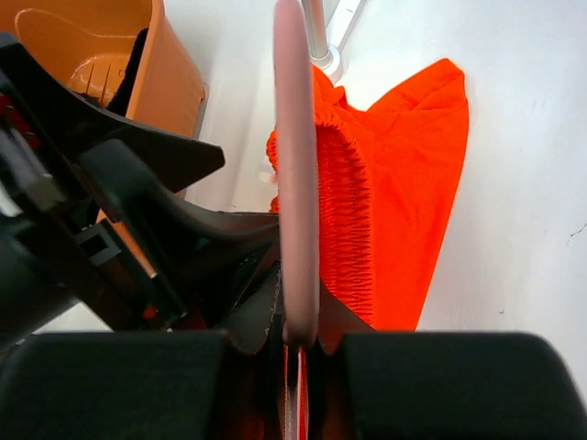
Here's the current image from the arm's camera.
The surface at (172, 140) or the shorts near (385, 183): which one is nearer the camera? Tell me briefly. -> The surface at (172, 140) is closer to the camera.
Would you say the bin near (170, 64) sits under 0.2 m away from the camera? Write 1 for yes and 0 for no. -> 0
Does the surface at (208, 185) appear deeper in the image than the surface at (141, 115)? Write 1 for yes and 0 for no. -> 1
am i right that the surface at (238, 317) is further from camera than the surface at (221, 23)
Write 1 for yes and 0 for no. -> 0
Quick one: depth of the surface at (426, 38)? Round it. Tell me briefly. -> That's 0.50 m.
distance camera the surface at (297, 352)
Round it. Tell me briefly. -> Its depth is about 0.09 m.
